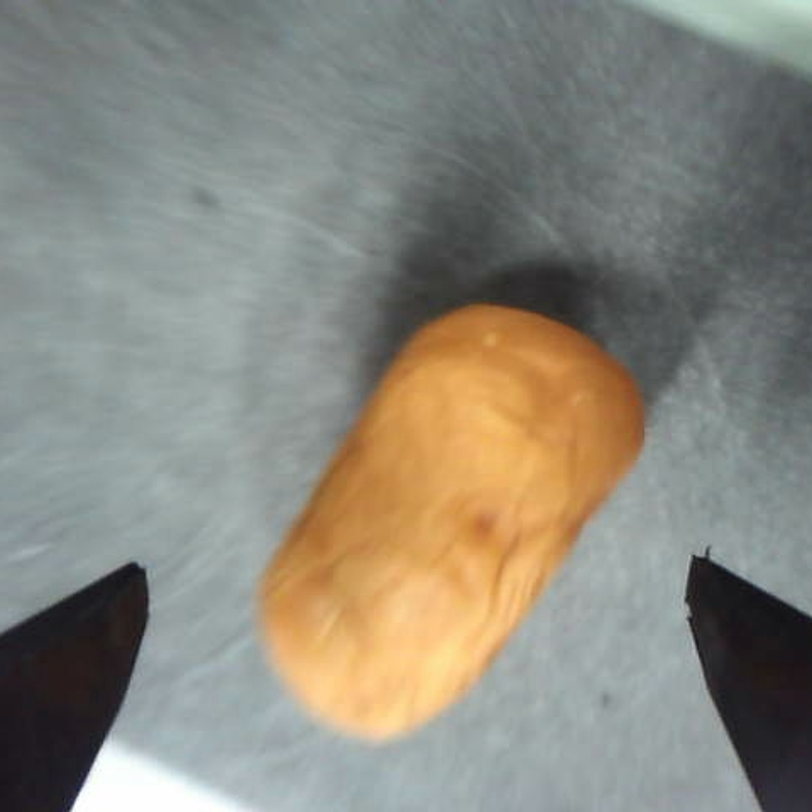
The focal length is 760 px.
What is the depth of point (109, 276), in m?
0.17
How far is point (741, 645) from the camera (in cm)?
10.3
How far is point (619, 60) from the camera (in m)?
0.15
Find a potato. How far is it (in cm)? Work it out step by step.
Position in the image: (499, 427)
Opposite edges: (304, 704), (572, 330)
Apparent size = √((572 − 304)² + (704 − 330)²) = 460 px
Actual size ≈ 8.0 cm
Depth = focal length × actual size ÷ apparent size = 760 × 8.0 ÷ 460 = 13.2 cm
